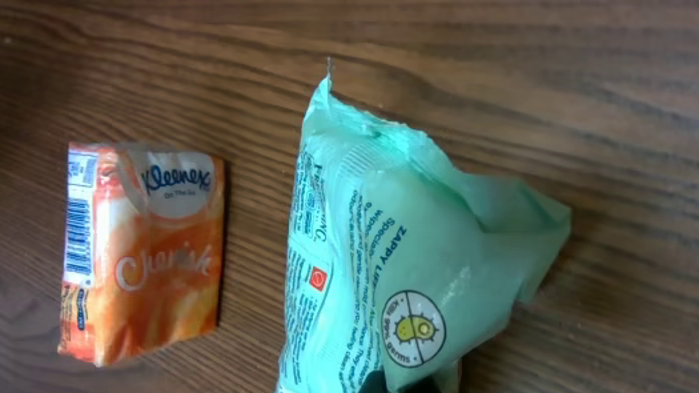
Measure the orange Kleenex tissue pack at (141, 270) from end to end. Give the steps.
Actual size ≈ 7.4 cm
Opposite edges: (137, 354), (148, 148)
Apparent size = √((148 − 137)² + (354 − 148)²) = 206 px
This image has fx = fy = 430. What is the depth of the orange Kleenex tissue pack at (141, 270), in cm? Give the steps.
Depth = focal length × actual size / apparent size = 430 × 7.4 / 206 = 15.4 cm
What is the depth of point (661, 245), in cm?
12.2
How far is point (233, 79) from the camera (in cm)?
18.3
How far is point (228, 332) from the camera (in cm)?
18.8
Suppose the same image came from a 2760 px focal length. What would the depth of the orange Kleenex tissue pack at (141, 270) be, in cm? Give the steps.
Depth = focal length × actual size / apparent size = 2760 × 7.4 / 206 = 99.1 cm
